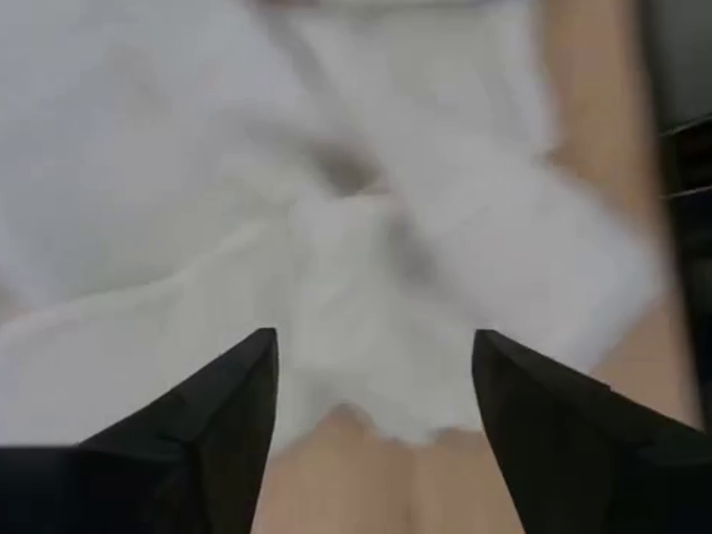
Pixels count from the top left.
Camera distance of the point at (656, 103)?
Somewhere near 34.1 cm.
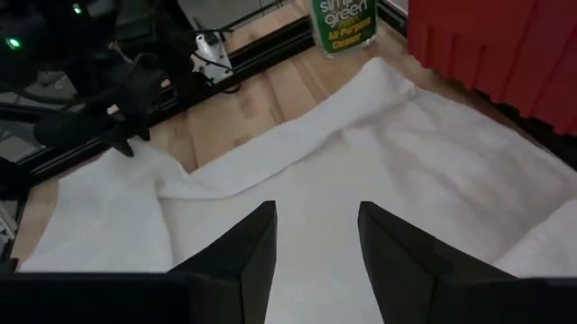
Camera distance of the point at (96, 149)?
Somewhere near 53.2 cm.
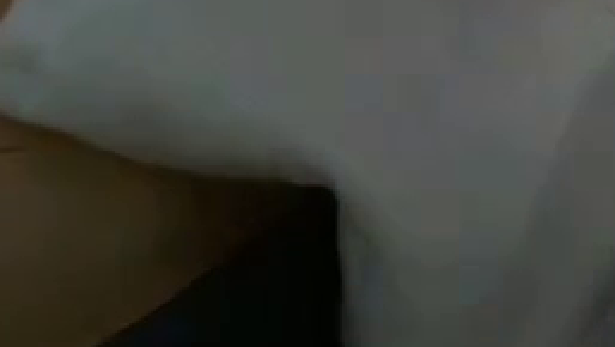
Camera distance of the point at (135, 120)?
Somewhere near 9.6 cm.
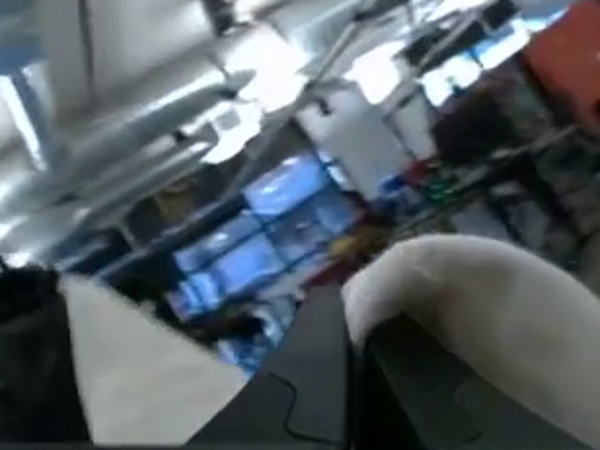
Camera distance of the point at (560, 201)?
Somewhere near 467.2 cm.
